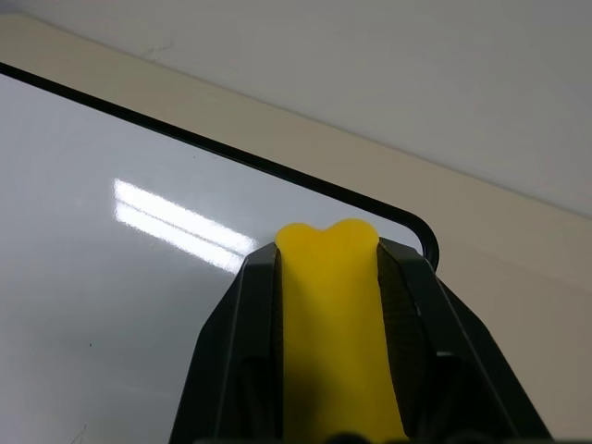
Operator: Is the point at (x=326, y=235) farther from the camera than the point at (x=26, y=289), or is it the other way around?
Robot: The point at (x=26, y=289).
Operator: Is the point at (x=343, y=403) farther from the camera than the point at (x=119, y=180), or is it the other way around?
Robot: The point at (x=119, y=180).
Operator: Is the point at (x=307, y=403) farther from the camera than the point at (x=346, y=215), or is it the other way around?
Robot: The point at (x=346, y=215).
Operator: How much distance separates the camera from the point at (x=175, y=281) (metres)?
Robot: That's 0.126 m.
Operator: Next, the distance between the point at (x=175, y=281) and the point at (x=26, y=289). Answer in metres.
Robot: Looks like 0.053 m.
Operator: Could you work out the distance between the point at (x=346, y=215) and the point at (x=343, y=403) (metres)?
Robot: Roughly 0.063 m in a straight line.
